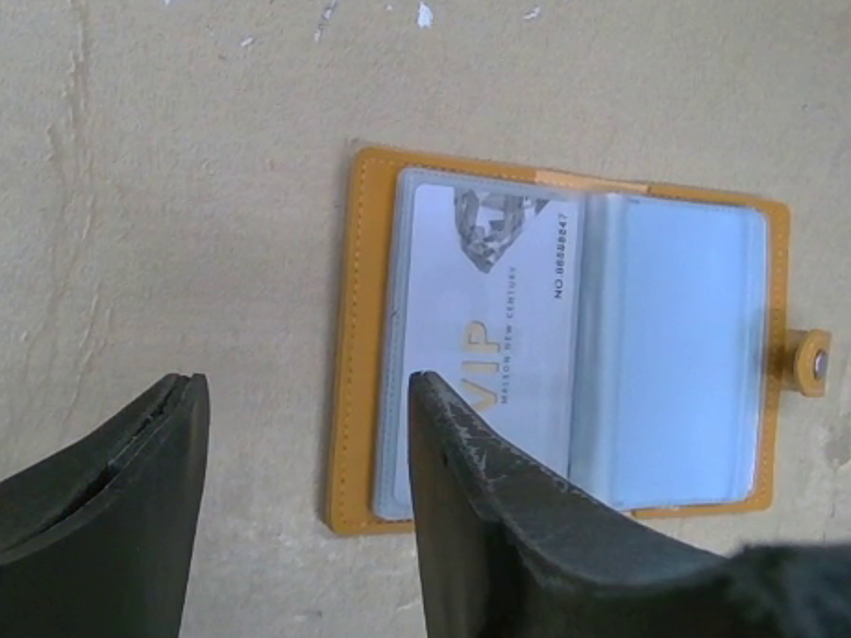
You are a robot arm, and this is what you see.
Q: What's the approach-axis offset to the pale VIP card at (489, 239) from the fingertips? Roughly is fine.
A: Roughly 71 millimetres.
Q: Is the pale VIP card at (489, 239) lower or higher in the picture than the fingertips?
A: In the picture, the pale VIP card at (489, 239) appears higher than the fingertips.
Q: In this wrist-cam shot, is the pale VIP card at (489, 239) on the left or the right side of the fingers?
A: Easy: right.
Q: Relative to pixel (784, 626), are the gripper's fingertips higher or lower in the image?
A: In the image, the gripper's fingertips appear higher than pixel (784, 626).
